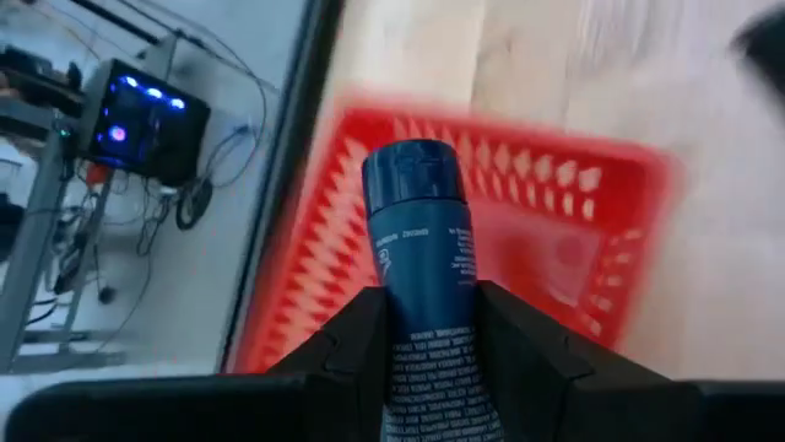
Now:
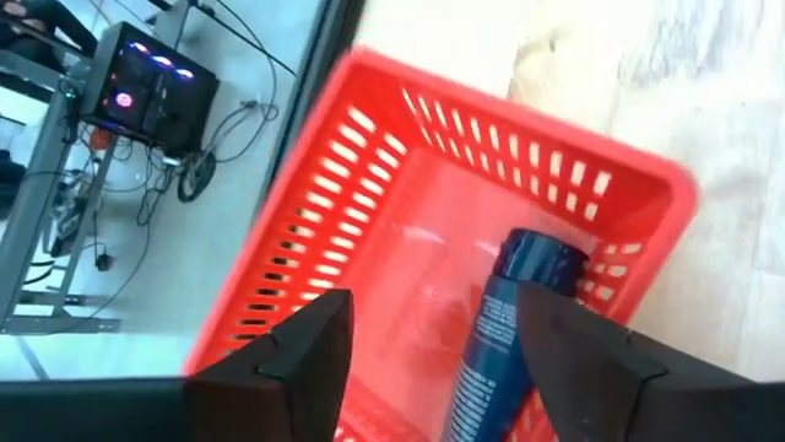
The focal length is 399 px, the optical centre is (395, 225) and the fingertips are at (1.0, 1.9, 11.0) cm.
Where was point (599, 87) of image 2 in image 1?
[551, 81]
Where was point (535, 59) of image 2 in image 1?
[495, 60]
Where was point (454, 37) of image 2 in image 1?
[421, 46]
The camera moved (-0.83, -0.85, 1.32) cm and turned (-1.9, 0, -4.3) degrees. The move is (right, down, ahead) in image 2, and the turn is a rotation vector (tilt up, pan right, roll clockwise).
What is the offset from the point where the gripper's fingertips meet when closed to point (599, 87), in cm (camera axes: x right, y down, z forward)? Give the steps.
In image 1: (551, 81)
Lens distortion: small
Corrected for the turn = (551, 81) rotated by (1.9, 0, 4.3) degrees = (564, 78)
Disparity in x = 564 - 599 = -35 px
Pixels from centre = 564 - 395 = 169 px
Depth = (focal length · move right - pixels from centre · move ahead) / disparity = (399 · (-0.83) - 169 · 1.32) / (-35) = (-331.17 - 223.08) / (-35) = -554.25 / (-35) = 15.8 cm
Right of the camera = (x - centre x) · depth / focal length = (599 - 395) · 15.8 / 399 = 8.1 cm
Down from the camera = (y - centre y) · depth / focal length = (87 - 225) · 15.8 / 399 = -5.5 cm
From the fingertips = (right, down, depth) - fingertips = (8.1, -5.5, 15.8) - (1.0, 1.9, 11.0) = (7.1, -7.4, 4.8) cm
Would the fingertips close on that exact spot? no
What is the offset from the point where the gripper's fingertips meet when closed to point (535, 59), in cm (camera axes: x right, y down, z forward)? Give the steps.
In image 1: (495, 60)
Lens distortion: small
Corrected for the turn = (495, 60) rotated by (1.9, 0, 4.3) degrees = (509, 52)
Disparity in x = 509 - 535 = -26 px
Pixels from centre = 509 - 395 = 114 px
Depth = (focal length · move right - pixels from centre · move ahead) / disparity = (399 · (-0.83) - 114 · 1.32) / (-26) = (-331.17 - 150.48) / (-26) = -481.65 / (-26) = 18.5 cm
Right of the camera = (x - centre x) · depth / focal length = (535 - 395) · 18.5 / 399 = 6.5 cm
Down from the camera = (y - centre y) · depth / focal length = (59 - 225) · 18.5 / 399 = -7.7 cm
From the fingertips = (right, down, depth) - fingertips = (6.5, -7.7, 18.5) - (1.0, 1.9, 11.0) = (5.5, -9.6, 7.5) cm
Would the fingertips close on that exact spot? no
